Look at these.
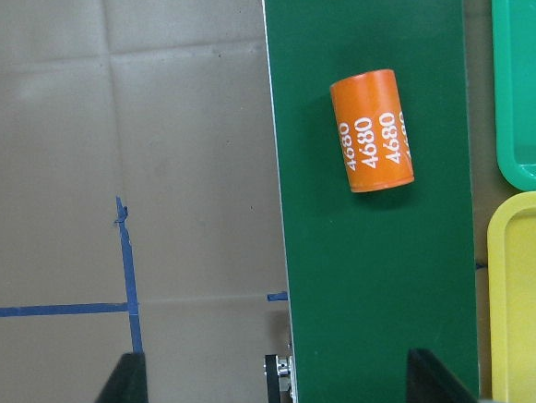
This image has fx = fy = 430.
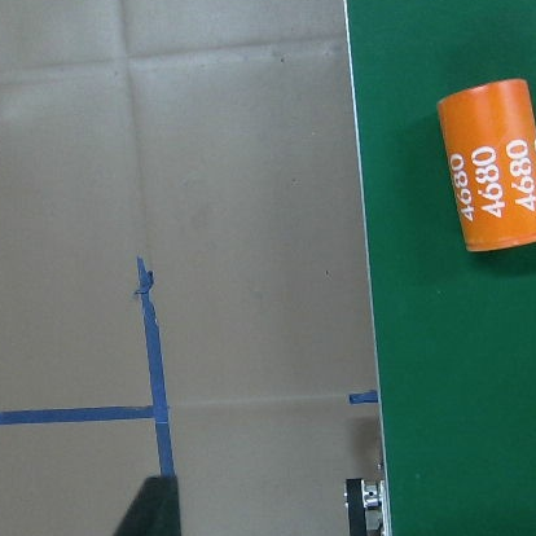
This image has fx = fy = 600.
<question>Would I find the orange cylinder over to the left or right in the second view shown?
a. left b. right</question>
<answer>b</answer>
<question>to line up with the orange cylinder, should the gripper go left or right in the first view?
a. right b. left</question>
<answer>a</answer>
